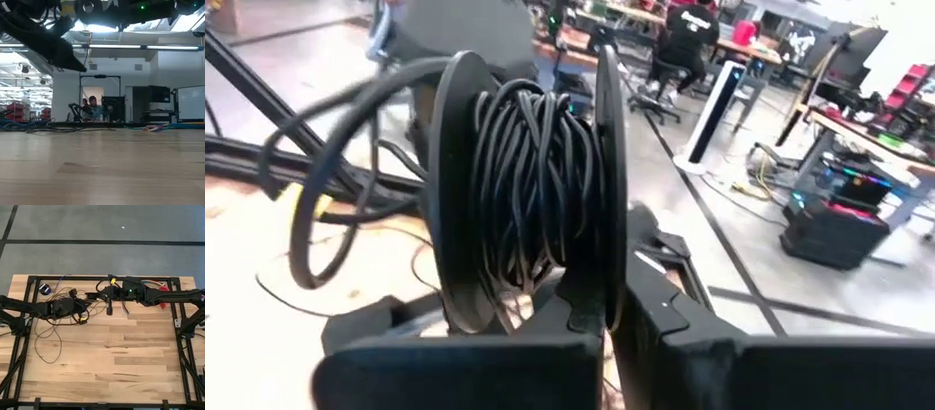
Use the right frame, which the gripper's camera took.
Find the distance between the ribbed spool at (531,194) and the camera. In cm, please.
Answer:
9.3 cm
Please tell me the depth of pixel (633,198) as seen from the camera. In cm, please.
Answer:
253.6 cm
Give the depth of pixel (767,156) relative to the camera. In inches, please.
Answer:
140.6 in
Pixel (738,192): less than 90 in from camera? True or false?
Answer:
false
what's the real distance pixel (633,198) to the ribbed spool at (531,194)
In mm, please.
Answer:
2485 mm
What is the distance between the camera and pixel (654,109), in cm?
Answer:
410.4 cm
